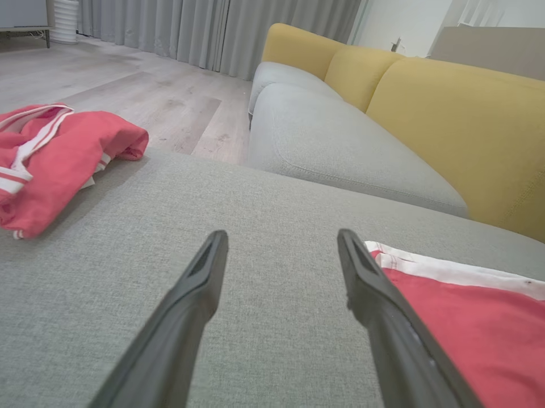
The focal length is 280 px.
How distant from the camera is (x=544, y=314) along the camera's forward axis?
249mm

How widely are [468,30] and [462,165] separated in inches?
40.82

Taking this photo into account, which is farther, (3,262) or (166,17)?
(166,17)

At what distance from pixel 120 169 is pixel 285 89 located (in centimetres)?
113.2

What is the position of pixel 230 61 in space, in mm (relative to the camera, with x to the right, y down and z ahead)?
(-495, -1713, 3403)

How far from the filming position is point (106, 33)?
3206 millimetres

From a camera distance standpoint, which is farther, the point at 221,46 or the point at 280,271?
the point at 221,46

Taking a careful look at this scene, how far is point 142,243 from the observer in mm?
233

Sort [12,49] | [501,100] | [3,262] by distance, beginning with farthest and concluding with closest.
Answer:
1. [12,49]
2. [501,100]
3. [3,262]

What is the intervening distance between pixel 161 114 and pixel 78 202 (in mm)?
1550

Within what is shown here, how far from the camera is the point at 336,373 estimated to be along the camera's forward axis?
18.0 cm

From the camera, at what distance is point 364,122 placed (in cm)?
109.7

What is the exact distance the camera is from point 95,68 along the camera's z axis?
2.121 meters

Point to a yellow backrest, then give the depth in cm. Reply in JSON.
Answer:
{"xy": [485, 124], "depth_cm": 77.7}

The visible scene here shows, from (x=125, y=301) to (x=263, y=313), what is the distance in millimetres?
96

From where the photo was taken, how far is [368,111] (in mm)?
1585

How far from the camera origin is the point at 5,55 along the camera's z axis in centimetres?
182.5

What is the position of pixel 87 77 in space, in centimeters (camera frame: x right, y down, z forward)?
(-122.6, -84.4, 187.7)
